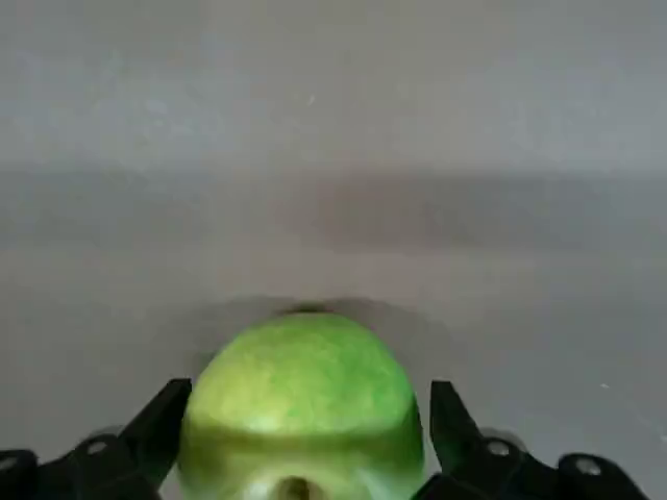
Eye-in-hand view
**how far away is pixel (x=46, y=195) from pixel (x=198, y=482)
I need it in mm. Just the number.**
127

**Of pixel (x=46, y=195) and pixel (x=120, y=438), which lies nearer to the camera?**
pixel (x=120, y=438)

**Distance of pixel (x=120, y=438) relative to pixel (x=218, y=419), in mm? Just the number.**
25

